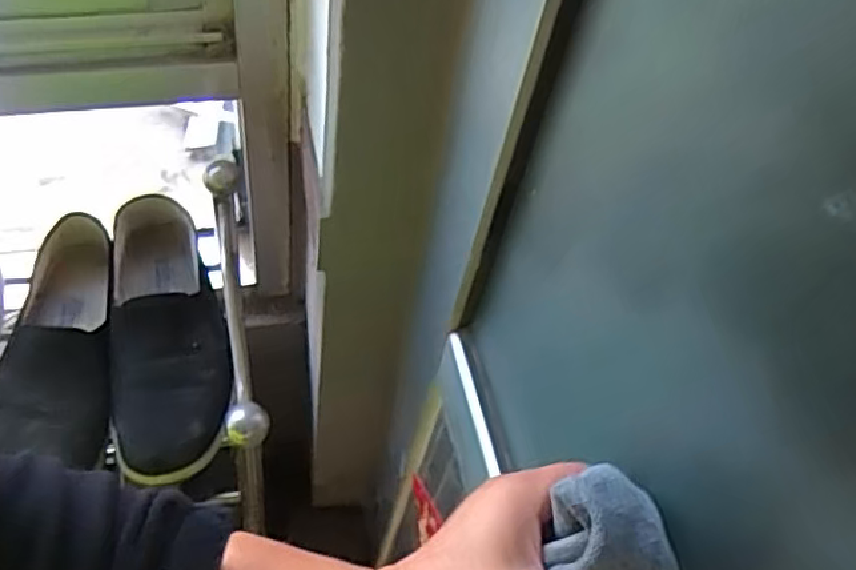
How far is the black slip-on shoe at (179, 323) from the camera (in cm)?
63.8
